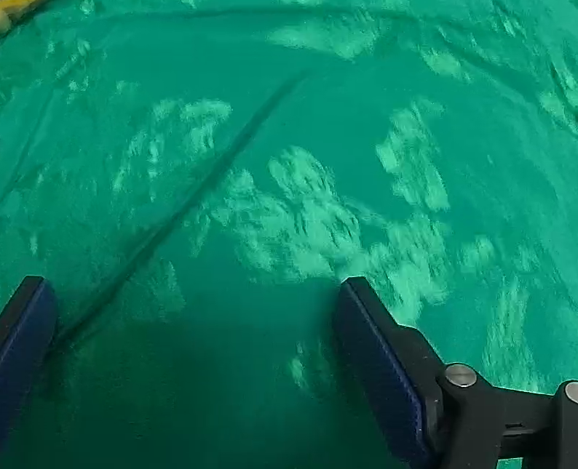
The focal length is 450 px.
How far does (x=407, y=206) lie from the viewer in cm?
15.2

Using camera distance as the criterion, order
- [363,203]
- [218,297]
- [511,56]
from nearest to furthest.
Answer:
1. [218,297]
2. [363,203]
3. [511,56]

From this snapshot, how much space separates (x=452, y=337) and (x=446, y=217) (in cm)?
4.3

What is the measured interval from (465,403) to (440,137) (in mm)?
121

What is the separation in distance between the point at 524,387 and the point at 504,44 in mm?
179

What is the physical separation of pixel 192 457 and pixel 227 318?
0.134 feet

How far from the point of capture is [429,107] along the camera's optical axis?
0.179 metres

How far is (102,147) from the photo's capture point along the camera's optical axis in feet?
0.494

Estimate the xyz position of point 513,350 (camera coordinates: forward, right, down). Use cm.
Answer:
(12.9, 7.4, 3.9)

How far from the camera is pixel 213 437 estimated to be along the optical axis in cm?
10.9

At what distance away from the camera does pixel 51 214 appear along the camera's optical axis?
13.5 cm

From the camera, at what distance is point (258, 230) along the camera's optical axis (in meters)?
0.142

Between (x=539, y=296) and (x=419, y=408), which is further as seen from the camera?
(x=539, y=296)

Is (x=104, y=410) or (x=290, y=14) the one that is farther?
(x=290, y=14)

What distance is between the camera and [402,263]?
0.141 meters

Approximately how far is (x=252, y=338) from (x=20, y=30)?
0.191 meters

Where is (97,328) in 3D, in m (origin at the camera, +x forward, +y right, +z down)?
(0.119, -0.053, 0.028)

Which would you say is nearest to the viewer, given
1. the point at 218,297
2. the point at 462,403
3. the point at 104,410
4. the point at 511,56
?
the point at 462,403

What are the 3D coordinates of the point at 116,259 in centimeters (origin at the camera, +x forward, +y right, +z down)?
(13.0, -5.2, 0.8)

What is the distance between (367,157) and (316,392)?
3.35 inches

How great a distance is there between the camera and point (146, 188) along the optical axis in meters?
0.144

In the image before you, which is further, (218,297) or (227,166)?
(227,166)

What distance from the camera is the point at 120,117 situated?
6.26 inches
